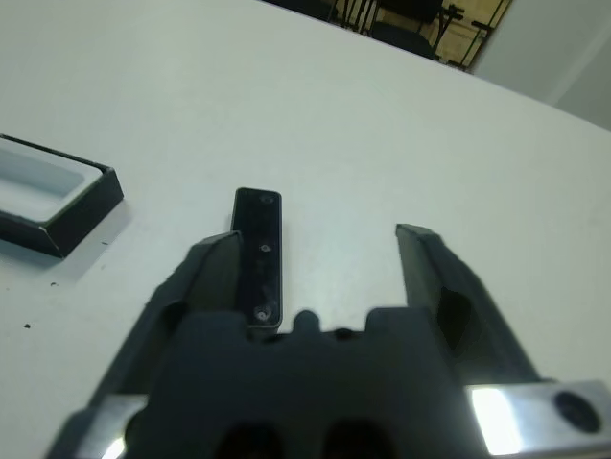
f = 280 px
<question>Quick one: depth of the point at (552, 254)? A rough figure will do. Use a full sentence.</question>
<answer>From where the picture was taken, the point at (552, 254) is about 9 in away.</answer>
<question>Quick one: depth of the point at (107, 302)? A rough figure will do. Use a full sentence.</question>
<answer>From where the picture was taken, the point at (107, 302) is about 5 in away.</answer>
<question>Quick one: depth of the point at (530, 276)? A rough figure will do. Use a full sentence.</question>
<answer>From where the picture was taken, the point at (530, 276) is about 8 in away.</answer>
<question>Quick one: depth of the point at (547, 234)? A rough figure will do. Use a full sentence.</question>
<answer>From where the picture was taken, the point at (547, 234) is about 10 in away.</answer>
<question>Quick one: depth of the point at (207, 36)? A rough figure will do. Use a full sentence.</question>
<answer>From where the picture was taken, the point at (207, 36) is about 15 in away.</answer>
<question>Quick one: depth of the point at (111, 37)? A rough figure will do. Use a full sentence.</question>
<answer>From where the picture was taken, the point at (111, 37) is about 12 in away.</answer>
